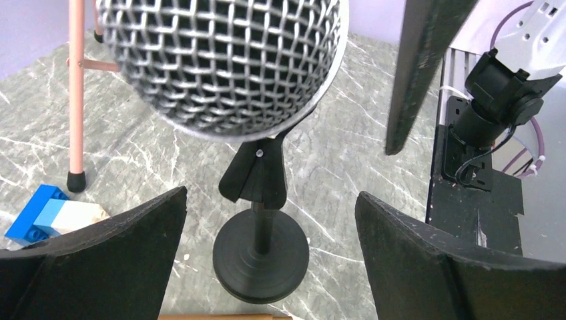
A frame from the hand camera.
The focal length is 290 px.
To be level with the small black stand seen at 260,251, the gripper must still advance 4 cm.
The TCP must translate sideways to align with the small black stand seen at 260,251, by 2 cm to the left.
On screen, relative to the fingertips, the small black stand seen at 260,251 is lower.
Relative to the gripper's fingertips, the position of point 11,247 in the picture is lower.
